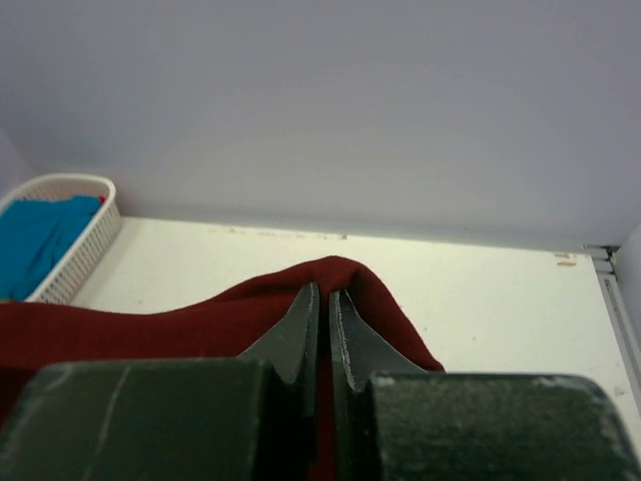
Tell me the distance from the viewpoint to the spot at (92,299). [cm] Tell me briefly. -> The camera is separated from the spot at (92,299) by 72.4 cm.
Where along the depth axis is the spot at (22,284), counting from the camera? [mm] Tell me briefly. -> From where the picture was taken, the spot at (22,284) is about 653 mm away.
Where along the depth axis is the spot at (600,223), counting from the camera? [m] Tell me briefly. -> The spot at (600,223) appears at a camera distance of 0.681 m.
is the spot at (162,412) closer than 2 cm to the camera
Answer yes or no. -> No.
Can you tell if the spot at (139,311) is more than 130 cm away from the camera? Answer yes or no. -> No.
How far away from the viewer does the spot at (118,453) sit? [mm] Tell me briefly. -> From the lens, the spot at (118,453) is about 30 mm away.
